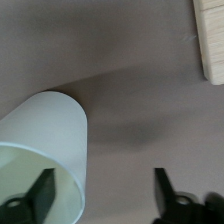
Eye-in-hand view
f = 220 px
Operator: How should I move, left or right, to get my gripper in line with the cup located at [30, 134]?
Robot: Left, as far as I can tell.
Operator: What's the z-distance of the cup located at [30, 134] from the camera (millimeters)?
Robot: 118 mm, roughly.
